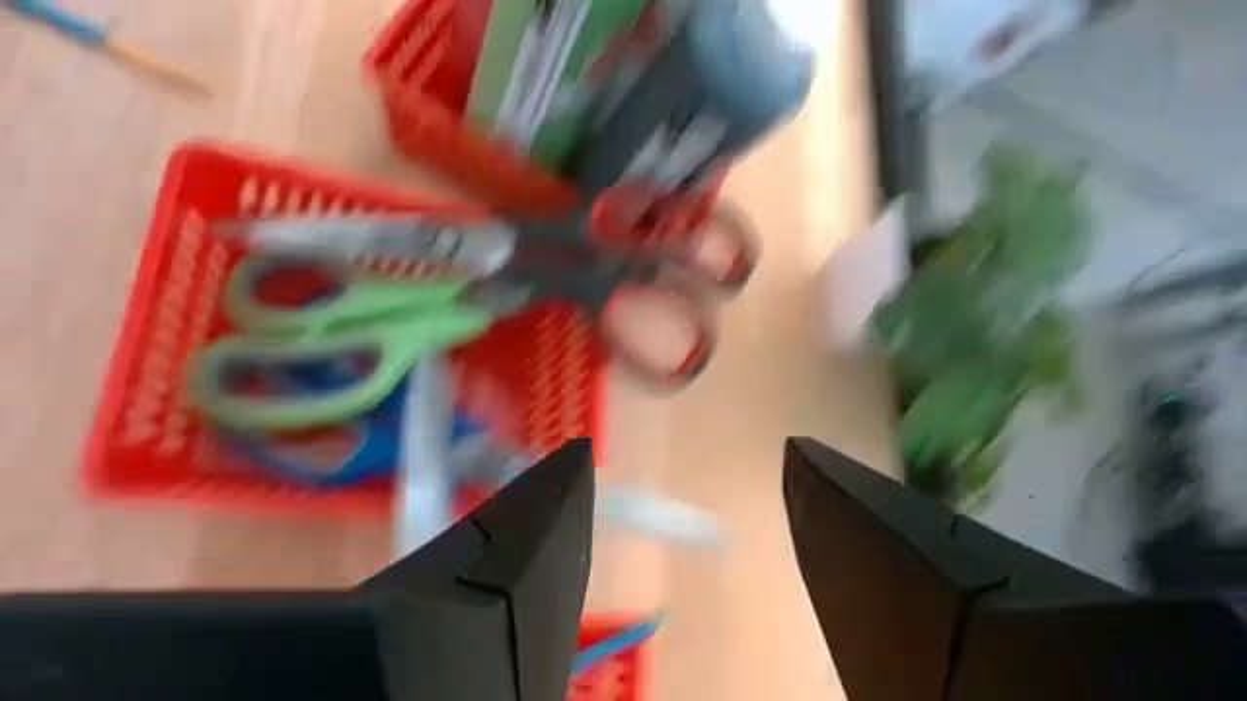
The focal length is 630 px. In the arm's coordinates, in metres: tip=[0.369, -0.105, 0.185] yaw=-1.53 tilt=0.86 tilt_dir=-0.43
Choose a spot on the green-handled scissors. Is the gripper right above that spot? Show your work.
Green-handled scissors: pixel (322, 314)
Going straight down, the gripper lands at: (451, 543)
Error right in the picture: about -0.063 m
Error up in the picture: about 0.073 m
Picture right, in the arm's axes = (cos(yaw), sin(yaw)) = (cos(-1.53), sin(-1.53)) = (0.041, -0.999)
Picture up, in the arm's axes = (-sin(yaw), cos(yaw)) = (0.999, 0.041)
Move = error right * picture right + error up * picture up = -0.063 * (0.041, -0.999) + 0.073 * (0.999, 0.041) = (0.070, 0.066) m
New position = tip + move = (0.369, -0.105) + (0.070, 0.066) = (0.439, -0.039) m
Length of the move = sqrt(0.070^2 + 0.066^2) = 0.096 m
Lined up (within 0.02 m)? 0.096 >= 0.02, so no
